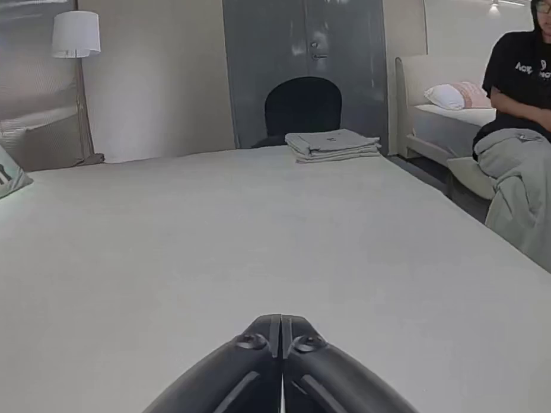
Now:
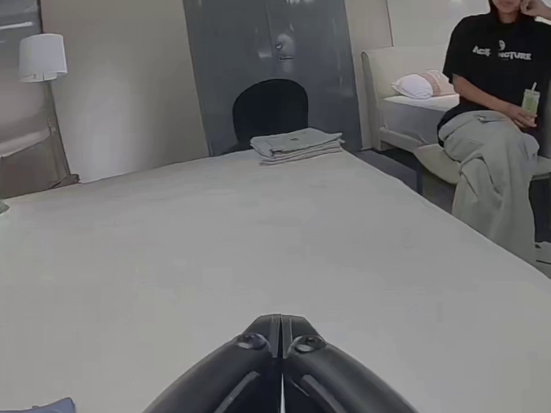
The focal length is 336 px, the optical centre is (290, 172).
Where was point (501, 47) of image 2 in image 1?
[542, 66]
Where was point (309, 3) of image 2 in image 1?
[346, 3]
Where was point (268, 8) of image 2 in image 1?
[306, 5]
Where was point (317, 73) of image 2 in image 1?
[350, 75]
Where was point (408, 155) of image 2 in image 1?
[438, 165]
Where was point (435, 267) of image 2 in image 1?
[479, 281]
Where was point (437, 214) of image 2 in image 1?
[474, 227]
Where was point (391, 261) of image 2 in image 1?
[436, 272]
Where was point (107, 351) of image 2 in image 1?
[145, 343]
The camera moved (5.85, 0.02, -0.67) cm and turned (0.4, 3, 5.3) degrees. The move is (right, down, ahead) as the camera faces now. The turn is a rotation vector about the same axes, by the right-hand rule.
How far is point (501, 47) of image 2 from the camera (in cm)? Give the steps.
Match in image 1: (542, 66)
Lens distortion: too large to triangulate
Estimated depth ≈ 108.1 cm
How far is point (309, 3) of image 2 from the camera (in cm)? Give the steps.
Match in image 1: (346, 3)
Lens distortion: too large to triangulate
Estimated depth ≈ 285.0 cm
